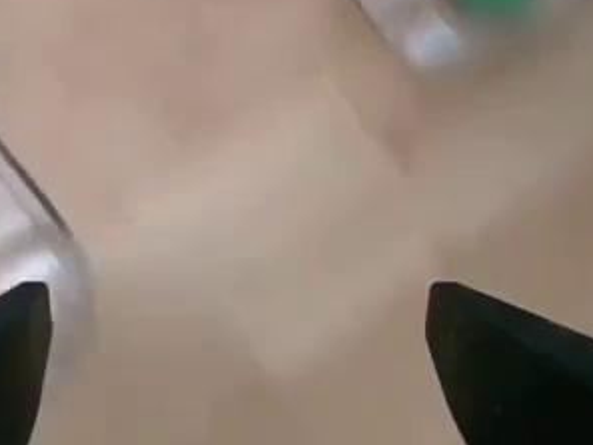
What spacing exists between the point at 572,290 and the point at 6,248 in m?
0.241

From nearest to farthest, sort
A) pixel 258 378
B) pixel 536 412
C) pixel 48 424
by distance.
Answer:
1. pixel 536 412
2. pixel 48 424
3. pixel 258 378

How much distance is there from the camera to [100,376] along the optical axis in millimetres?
249

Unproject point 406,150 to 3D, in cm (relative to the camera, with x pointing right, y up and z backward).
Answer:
(4.6, 3.1, -29.5)

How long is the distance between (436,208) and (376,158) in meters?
0.034

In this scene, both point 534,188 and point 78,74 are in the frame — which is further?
point 534,188

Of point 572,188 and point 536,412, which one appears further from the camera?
point 572,188

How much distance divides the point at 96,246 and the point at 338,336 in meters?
0.106

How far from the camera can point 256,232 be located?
0.895 feet

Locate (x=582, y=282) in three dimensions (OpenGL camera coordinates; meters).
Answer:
(0.121, -0.026, -0.308)

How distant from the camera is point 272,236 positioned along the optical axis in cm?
27.4

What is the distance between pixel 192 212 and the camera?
26.7 centimetres

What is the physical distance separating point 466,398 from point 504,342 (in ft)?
0.047

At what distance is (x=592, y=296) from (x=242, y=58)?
183mm

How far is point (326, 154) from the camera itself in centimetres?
28.5

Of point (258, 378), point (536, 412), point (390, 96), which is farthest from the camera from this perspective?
point (390, 96)

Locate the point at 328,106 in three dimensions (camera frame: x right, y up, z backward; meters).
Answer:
(0.013, 0.050, -0.288)

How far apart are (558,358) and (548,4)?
0.278 metres

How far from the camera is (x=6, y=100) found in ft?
0.825

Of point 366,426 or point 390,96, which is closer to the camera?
point 366,426

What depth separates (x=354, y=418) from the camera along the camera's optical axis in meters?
0.274

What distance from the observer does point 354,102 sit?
0.291m

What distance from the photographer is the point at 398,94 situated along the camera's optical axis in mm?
297
